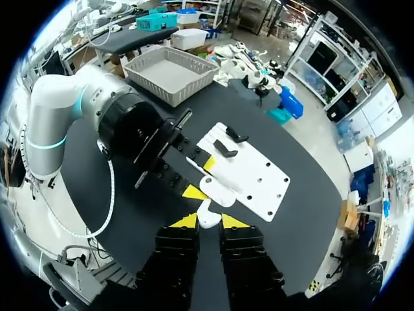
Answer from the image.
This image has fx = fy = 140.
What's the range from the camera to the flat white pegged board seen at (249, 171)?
Roughly 0.375 metres.

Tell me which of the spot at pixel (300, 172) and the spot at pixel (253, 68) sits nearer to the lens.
The spot at pixel (300, 172).

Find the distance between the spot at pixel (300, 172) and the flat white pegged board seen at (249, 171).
Roughly 0.220 metres.

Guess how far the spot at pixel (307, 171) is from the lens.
Roughly 0.424 metres.

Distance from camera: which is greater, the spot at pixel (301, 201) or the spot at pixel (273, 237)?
The spot at pixel (301, 201).

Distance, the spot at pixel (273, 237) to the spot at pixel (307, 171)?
Roughly 0.279 metres.

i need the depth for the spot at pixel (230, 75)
Roughly 0.836 metres.

